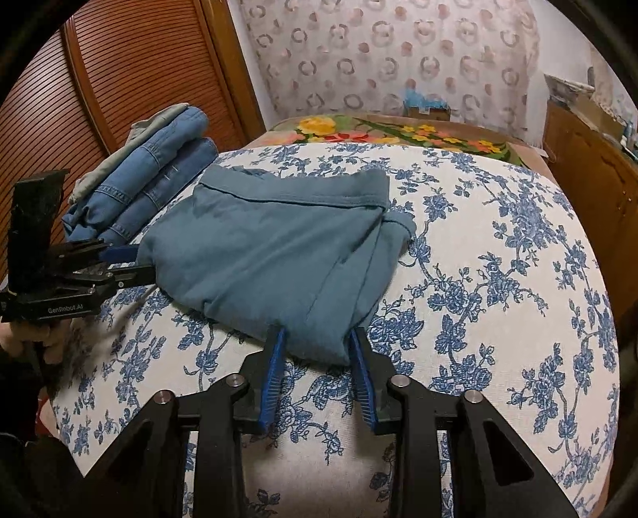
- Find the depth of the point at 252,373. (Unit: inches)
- roughly 3.3 in
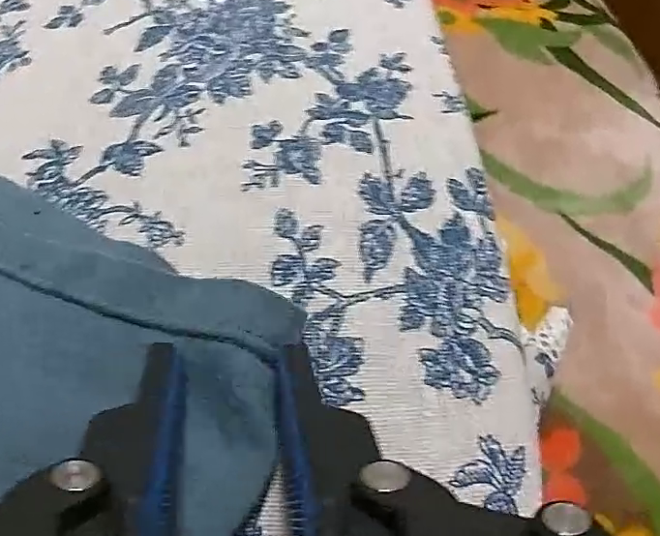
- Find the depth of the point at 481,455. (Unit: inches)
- roughly 4.8 in
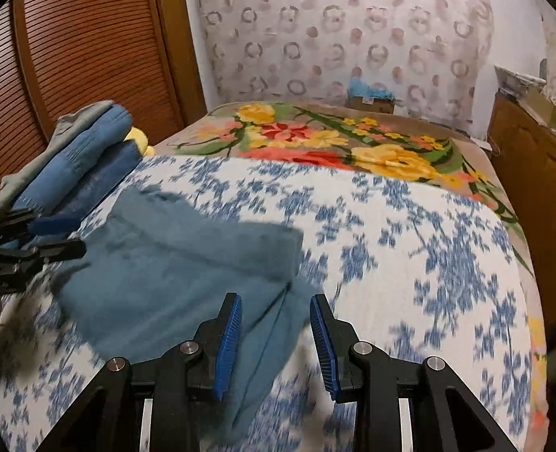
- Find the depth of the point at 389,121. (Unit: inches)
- roughly 42.8 in
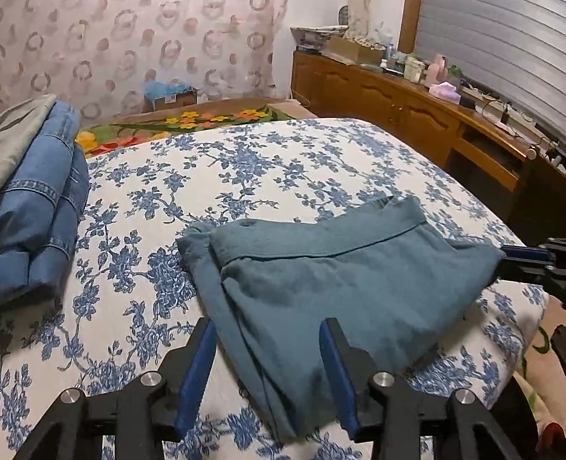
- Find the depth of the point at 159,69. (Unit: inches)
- roughly 63.5 in
